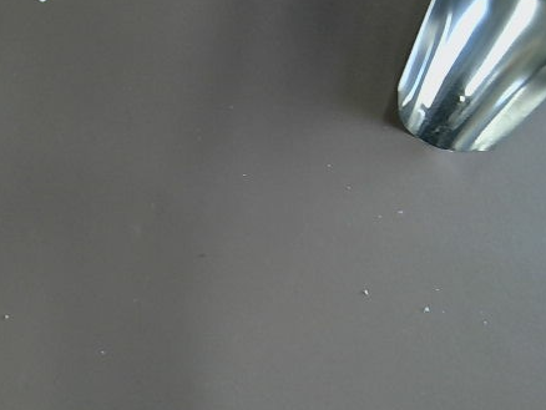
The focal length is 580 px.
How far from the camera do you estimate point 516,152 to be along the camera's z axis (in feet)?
1.203

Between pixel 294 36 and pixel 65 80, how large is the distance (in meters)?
0.146

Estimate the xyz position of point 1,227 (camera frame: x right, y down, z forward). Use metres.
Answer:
(-0.171, 0.014, 0.354)

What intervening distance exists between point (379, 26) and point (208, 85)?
0.368ft

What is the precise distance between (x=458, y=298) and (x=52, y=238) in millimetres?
257

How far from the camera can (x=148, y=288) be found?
1.181 ft

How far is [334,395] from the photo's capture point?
36.8 cm

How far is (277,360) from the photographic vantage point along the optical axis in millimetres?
366

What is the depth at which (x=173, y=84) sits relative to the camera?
0.357 m

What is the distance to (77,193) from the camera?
1.168 ft

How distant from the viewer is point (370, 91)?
363 mm

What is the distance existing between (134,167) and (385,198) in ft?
0.522

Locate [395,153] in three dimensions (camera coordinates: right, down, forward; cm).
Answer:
(7.6, -3.2, 36.5)

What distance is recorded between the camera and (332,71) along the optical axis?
1.188 feet

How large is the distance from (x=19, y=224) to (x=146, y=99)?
4.45 inches

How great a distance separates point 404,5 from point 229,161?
0.145m

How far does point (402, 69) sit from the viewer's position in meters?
0.364

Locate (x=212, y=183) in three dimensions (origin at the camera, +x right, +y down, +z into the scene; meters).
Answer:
(-0.038, -0.013, 0.360)
